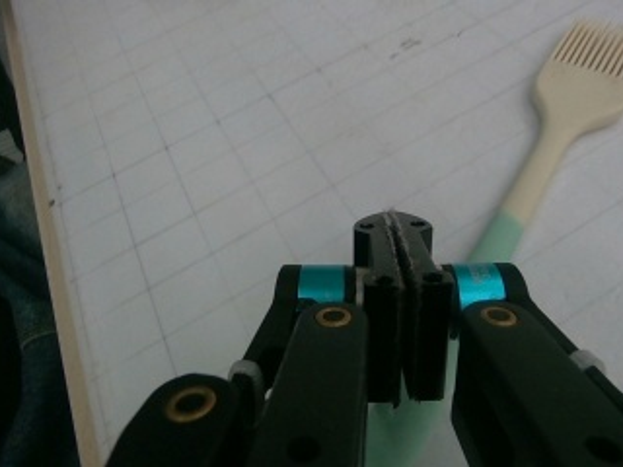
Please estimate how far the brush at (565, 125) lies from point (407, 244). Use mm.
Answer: 88
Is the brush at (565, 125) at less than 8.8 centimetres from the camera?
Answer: no
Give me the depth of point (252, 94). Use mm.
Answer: 184
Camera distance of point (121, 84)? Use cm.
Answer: 20.8
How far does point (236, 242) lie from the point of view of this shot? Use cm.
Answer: 14.7
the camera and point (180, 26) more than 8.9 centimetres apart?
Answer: yes
